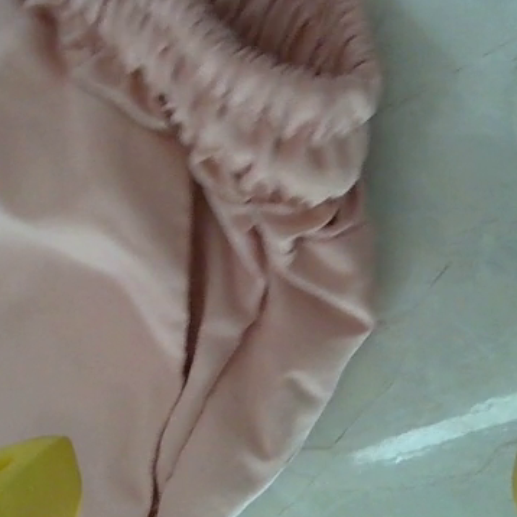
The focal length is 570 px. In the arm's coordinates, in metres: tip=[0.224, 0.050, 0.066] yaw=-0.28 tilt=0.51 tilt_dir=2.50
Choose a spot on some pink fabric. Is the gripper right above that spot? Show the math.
Pink fabric: pixel (100, 240)
Spot straight below the gripper: (398, 333)
Offset right in the picture ~ -0.063 m
Offset up in the picture ~ 0.024 m
Picture right, in the arm's axes = (cos(yaw), sin(yaw)) = (cos(-0.28), sin(-0.28)) = (0.961, -0.276)
Picture up, in the arm's axes = (-sin(yaw), cos(yaw)) = (0.276, 0.961)
Move = offset right * picture right + offset up * picture up = -0.063 * (0.961, -0.276) + 0.024 * (0.276, 0.961) = (-0.054, 0.040) m
Goal = tip + move = (0.224, 0.050) + (-0.054, 0.040) = (0.170, 0.090) m
Length of the move = sqrt((-0.054)**2 + 0.040**2) = 0.067 m
Lined up (within 0.02 m)? 0.067 >= 0.02, so no
